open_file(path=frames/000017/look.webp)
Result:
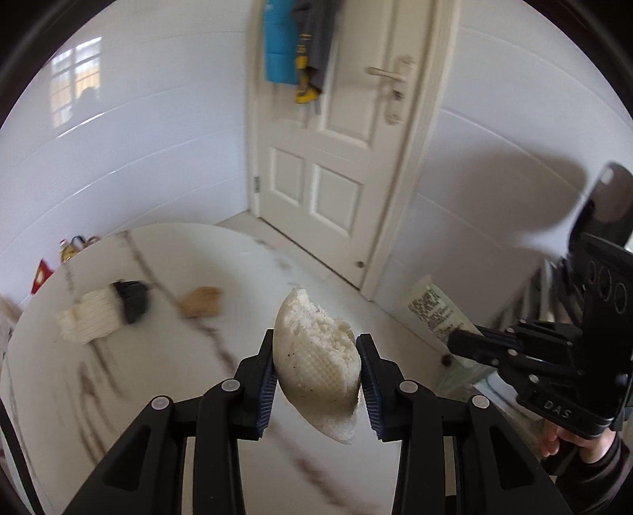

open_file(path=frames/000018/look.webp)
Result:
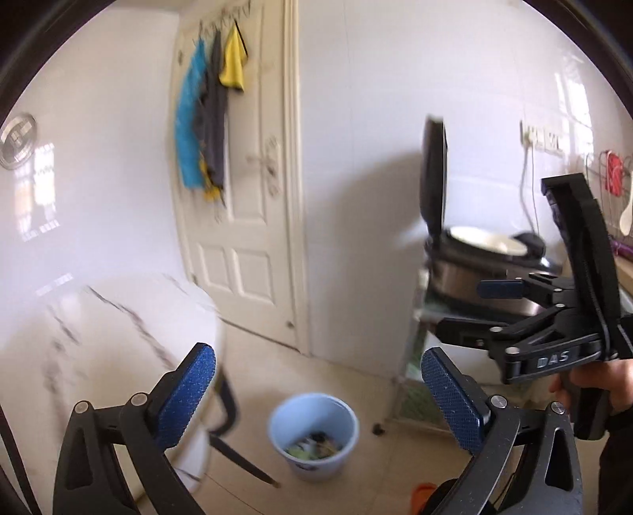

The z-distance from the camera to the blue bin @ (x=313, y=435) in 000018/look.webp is 30.6 in.
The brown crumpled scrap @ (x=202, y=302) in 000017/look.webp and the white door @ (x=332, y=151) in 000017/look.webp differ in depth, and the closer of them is the brown crumpled scrap.
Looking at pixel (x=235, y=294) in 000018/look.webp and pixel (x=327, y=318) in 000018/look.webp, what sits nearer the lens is pixel (x=327, y=318) in 000018/look.webp.
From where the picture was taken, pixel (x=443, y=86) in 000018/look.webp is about 22.0 in away.
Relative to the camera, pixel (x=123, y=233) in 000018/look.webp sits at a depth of 45.3 in.
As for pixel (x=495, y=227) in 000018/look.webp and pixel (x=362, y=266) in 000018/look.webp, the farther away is pixel (x=362, y=266) in 000018/look.webp.
